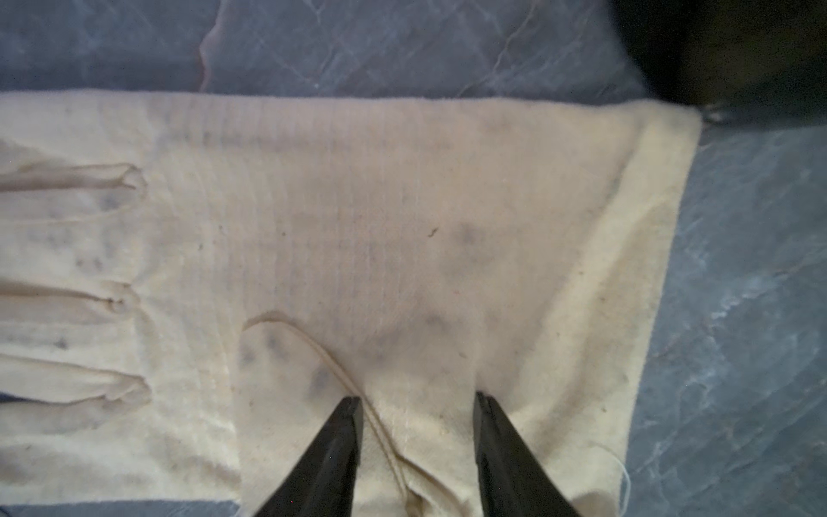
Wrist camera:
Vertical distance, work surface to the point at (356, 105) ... 0.0 cm
